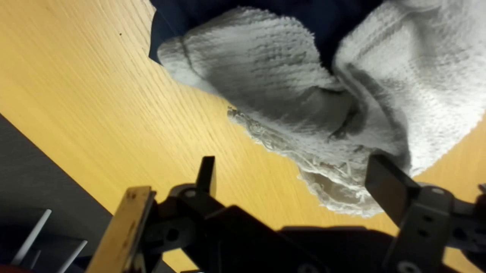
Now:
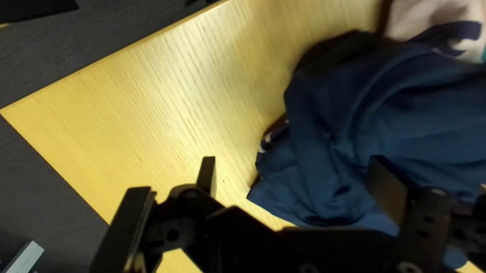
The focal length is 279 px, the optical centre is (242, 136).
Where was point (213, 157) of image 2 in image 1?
moved
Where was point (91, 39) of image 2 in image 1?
out of view
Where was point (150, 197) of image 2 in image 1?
on the gripper
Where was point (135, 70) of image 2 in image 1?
out of view
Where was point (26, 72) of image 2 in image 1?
out of view
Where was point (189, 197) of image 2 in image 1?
on the gripper
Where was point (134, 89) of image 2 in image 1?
out of view
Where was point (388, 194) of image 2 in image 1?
on the gripper
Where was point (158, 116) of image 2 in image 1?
out of view
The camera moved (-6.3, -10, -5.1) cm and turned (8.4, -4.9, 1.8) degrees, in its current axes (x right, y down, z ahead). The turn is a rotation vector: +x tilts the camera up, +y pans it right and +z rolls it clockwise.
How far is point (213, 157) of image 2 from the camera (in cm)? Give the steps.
Same point in image 1: it moved, so can't triangulate
Estimated depth ≈ 15.1 cm
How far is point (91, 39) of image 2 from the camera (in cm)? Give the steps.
Same point in image 1: out of view, so can't triangulate
Estimated depth ≈ 100.2 cm
